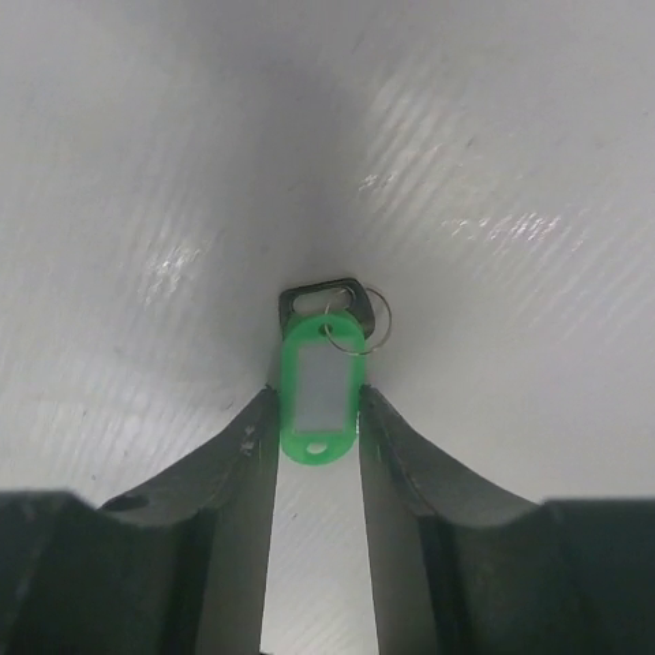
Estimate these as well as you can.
- the green tag width (real): 0.021 m
